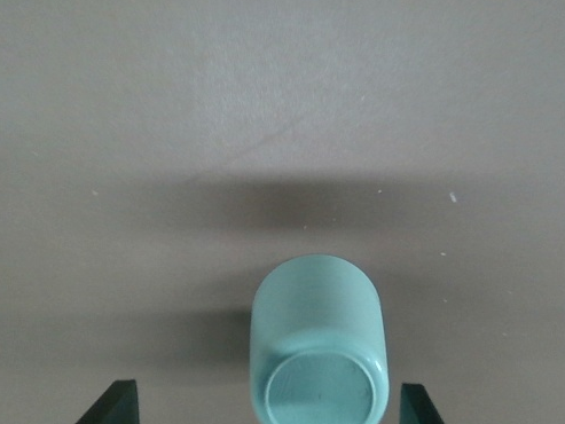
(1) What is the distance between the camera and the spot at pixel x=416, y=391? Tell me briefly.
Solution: The spot at pixel x=416, y=391 sits 5.3 inches from the camera.
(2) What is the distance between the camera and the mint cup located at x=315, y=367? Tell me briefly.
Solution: The mint cup located at x=315, y=367 sits 6.7 inches from the camera.
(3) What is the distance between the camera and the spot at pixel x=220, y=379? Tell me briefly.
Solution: The spot at pixel x=220, y=379 sits 10.4 inches from the camera.
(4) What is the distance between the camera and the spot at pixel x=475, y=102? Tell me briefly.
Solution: The spot at pixel x=475, y=102 sits 9.1 inches from the camera.
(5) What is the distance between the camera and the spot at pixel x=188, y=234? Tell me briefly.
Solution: The spot at pixel x=188, y=234 sits 9.9 inches from the camera.
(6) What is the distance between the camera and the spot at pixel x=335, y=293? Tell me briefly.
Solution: The spot at pixel x=335, y=293 sits 8.4 inches from the camera.
